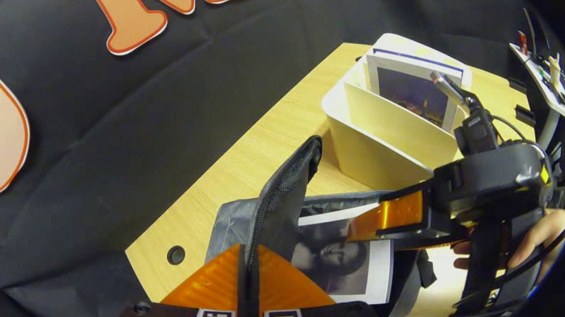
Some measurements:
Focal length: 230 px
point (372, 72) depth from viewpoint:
38.2 cm
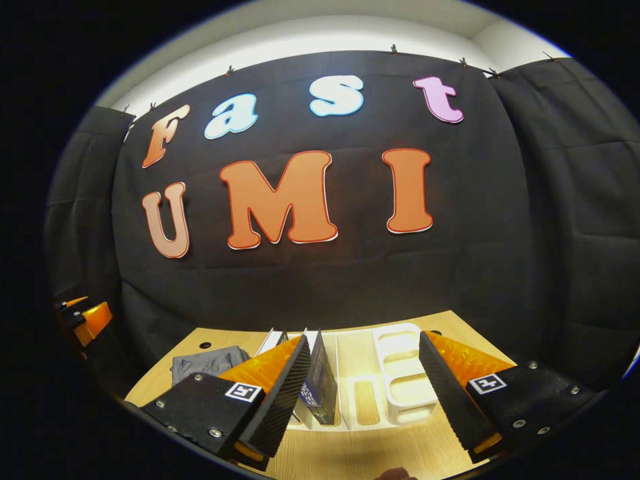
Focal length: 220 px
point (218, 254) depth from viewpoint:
70.0 cm
